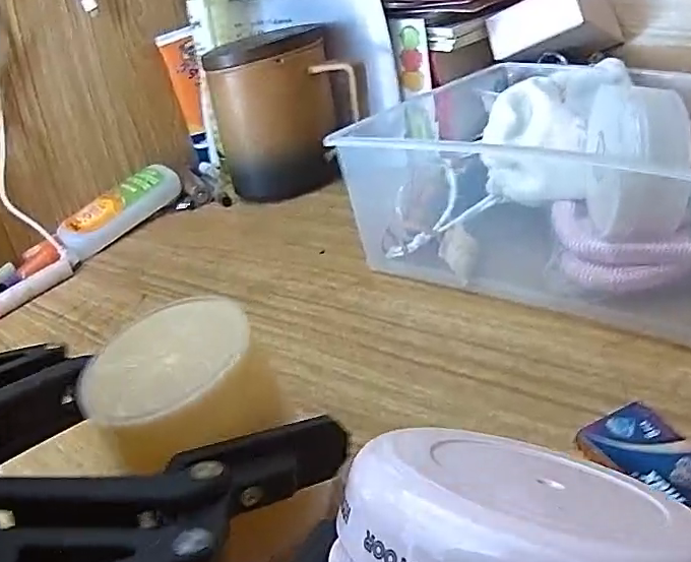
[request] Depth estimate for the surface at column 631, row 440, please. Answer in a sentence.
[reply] The camera depth at the surface at column 631, row 440 is 17.6 cm.
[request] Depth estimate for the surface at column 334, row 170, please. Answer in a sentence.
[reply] The camera depth at the surface at column 334, row 170 is 46.3 cm.
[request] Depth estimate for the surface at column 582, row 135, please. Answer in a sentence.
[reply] The camera depth at the surface at column 582, row 135 is 27.9 cm.
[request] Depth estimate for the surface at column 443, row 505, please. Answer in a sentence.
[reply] The camera depth at the surface at column 443, row 505 is 7.3 cm.
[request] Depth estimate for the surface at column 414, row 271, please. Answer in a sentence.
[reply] The camera depth at the surface at column 414, row 271 is 30.5 cm.
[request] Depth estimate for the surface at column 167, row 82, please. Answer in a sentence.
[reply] The camera depth at the surface at column 167, row 82 is 55.2 cm.
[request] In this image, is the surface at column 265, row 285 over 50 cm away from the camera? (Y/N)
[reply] N
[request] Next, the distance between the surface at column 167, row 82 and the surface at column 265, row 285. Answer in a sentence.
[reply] A straight line from the surface at column 167, row 82 to the surface at column 265, row 285 would be 30.6 cm long.
